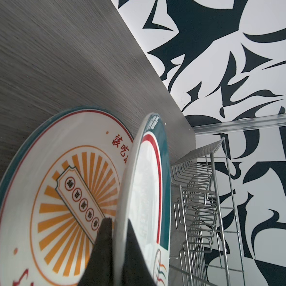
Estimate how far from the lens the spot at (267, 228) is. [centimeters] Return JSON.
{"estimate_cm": 68.2}
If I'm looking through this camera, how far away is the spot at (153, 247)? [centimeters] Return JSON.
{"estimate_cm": 19.2}
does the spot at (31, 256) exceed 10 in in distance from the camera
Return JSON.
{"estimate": false}
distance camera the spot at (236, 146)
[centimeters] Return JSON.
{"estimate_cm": 78.5}
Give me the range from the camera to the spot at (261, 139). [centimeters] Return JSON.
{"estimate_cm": 75.5}
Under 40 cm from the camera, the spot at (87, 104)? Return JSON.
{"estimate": true}
